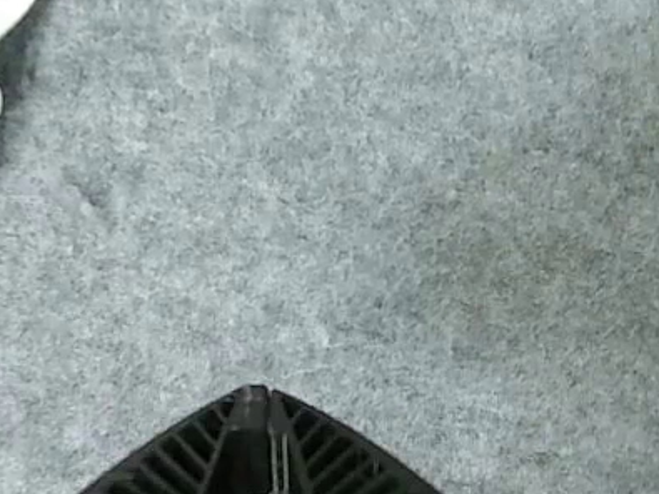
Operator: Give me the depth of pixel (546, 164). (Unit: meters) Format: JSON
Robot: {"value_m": 0.177}
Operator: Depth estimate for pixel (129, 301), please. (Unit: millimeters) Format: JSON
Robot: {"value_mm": 175}
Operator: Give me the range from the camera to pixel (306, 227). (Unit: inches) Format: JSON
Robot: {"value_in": 6.9}
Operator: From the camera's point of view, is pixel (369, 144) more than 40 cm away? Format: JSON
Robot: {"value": false}
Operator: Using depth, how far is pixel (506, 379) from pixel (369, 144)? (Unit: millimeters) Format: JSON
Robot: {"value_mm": 64}
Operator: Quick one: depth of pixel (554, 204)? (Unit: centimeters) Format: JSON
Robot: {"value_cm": 17.7}
